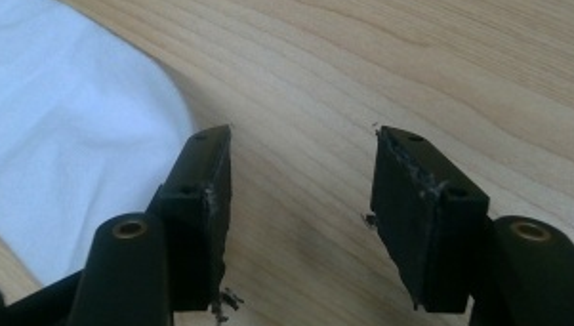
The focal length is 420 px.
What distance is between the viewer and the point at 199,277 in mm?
78

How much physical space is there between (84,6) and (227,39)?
0.238 feet

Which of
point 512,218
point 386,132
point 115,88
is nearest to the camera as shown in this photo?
point 512,218

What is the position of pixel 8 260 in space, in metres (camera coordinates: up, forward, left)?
(-0.035, 0.143, 0.099)

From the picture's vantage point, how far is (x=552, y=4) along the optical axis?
0.16 m

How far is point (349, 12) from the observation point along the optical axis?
170mm

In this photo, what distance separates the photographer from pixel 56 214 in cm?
14.6

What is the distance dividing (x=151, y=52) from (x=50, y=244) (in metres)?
0.09

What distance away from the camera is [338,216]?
141 millimetres

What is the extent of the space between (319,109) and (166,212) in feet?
0.30

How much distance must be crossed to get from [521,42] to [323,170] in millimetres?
91

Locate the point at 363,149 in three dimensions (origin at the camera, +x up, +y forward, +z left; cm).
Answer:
(0.5, 14.9, -2.7)

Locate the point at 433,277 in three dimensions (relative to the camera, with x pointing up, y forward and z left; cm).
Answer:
(-2.1, 7.8, -2.6)

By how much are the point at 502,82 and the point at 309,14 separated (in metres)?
0.08

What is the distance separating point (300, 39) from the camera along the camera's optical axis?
0.548 ft

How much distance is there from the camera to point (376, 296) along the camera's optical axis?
0.433ft

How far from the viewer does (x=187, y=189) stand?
0.08 metres

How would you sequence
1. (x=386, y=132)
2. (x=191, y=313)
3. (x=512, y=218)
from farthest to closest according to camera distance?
(x=191, y=313), (x=386, y=132), (x=512, y=218)

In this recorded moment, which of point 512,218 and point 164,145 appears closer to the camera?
point 512,218

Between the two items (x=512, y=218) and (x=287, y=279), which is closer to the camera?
(x=512, y=218)

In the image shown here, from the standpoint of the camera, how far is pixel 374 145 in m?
0.15

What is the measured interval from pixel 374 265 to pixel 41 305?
0.10m

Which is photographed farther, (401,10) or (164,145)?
(401,10)
